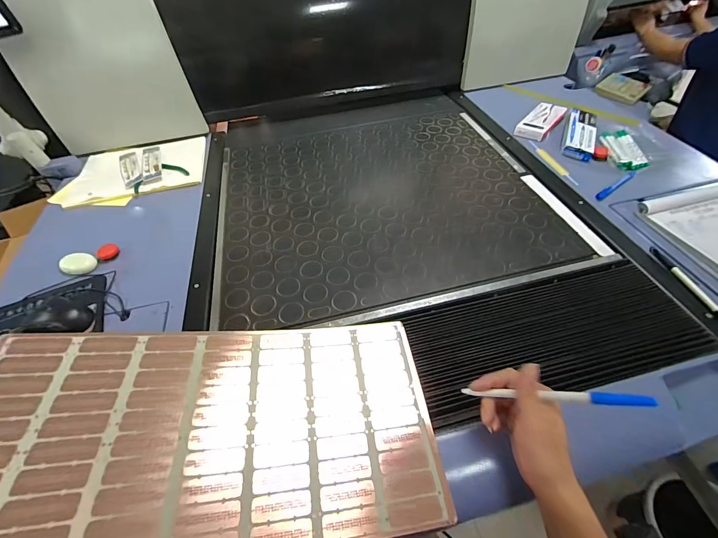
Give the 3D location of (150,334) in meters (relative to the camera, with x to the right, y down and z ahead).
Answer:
(-0.274, 0.086, 0.420)

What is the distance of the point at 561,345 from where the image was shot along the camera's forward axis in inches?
25.26

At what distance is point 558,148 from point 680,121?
1.337 metres

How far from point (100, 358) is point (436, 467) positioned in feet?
1.357

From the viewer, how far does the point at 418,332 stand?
1.784 ft

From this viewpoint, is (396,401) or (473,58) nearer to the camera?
(396,401)

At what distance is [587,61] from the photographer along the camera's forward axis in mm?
1448

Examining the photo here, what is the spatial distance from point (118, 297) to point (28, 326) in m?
0.125

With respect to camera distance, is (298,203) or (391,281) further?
(298,203)

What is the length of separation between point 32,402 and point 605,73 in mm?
2114

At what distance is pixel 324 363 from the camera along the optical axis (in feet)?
1.457

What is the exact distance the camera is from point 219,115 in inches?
37.30

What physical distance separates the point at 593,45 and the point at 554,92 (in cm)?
68.5

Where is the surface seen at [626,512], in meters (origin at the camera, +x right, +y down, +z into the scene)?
(0.816, 0.743, 0.976)

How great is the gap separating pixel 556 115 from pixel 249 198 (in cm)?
82.4

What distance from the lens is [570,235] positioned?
61.3 centimetres

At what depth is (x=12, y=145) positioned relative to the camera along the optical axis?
824 millimetres

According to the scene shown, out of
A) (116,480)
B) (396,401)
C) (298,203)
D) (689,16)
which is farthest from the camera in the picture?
(689,16)

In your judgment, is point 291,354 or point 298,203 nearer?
point 291,354

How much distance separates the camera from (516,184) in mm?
714

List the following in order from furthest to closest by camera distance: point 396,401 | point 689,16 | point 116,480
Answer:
point 689,16 > point 396,401 > point 116,480

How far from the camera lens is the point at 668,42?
1455 millimetres

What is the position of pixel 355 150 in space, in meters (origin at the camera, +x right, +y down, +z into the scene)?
(-0.008, -0.318, 0.861)
